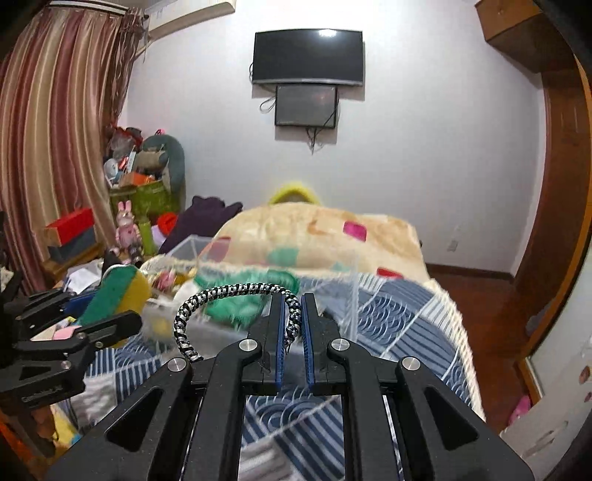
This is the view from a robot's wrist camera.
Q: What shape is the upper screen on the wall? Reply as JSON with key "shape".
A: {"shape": "rectangular"}
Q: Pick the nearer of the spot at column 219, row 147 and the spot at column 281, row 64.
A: The spot at column 281, row 64
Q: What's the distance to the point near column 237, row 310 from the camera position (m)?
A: 0.19 m
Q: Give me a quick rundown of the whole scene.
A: It's an indoor room with a bed covered in patterned bedding and assorted items, including a clear plastic container. Two dark screens hang on the pale wall behind it, with striped curtains and a pile of toys and boxes on the left. Black gripper parts fill the foreground.
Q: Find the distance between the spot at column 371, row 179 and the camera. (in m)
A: 1.43 m
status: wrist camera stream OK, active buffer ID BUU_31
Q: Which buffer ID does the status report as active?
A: The active buffer ID is BUU_31.
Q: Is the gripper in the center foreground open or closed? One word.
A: Closed
